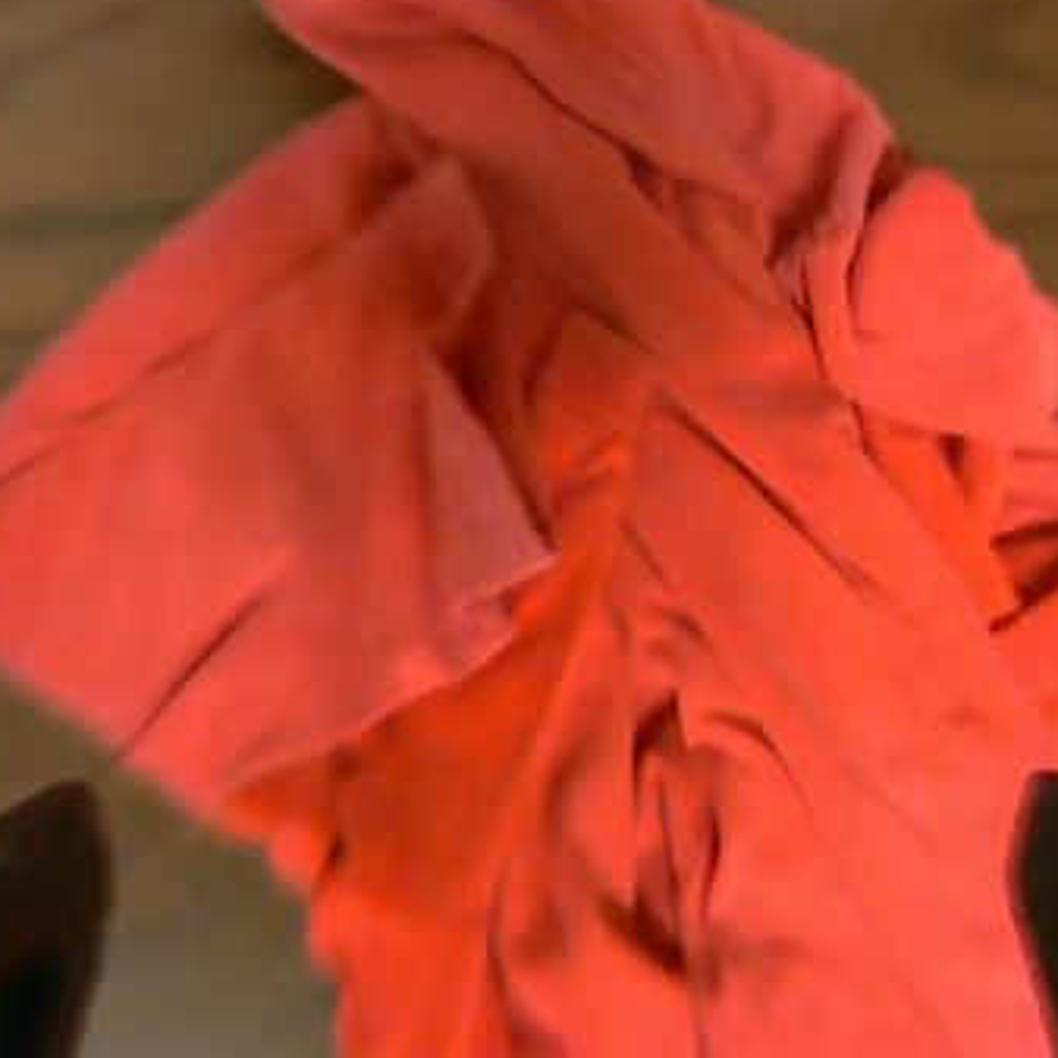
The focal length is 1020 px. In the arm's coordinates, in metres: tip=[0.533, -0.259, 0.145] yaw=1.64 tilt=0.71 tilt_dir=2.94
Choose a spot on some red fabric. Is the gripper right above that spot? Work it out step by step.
Red fabric: pixel (572, 510)
Spot straight below the gripper: (419, 798)
Gap right in the image ≈ 0.031 m
Gap up in the image ≈ 0.063 m
Image right, in the arm's axes = (cos(yaw), sin(yaw)) = (cos(1.64), sin(1.64)) = (-0.069, 0.998)
Image up, in the arm's axes = (-sin(yaw), cos(yaw)) = (-0.998, -0.069)
Move = gap right * image right + gap up * image up = 0.031 * (-0.069, 0.998) + 0.063 * (-0.998, -0.069) = (-0.065, 0.027) m
Goal = tip + move = (0.533, -0.259) + (-0.065, 0.027) = (0.468, -0.232) m
Distance to move = sqrt((-0.065)^2 + 0.027^2) = 0.070 m
Lined up (within 0.02 m)? 0.070 >= 0.02, so no
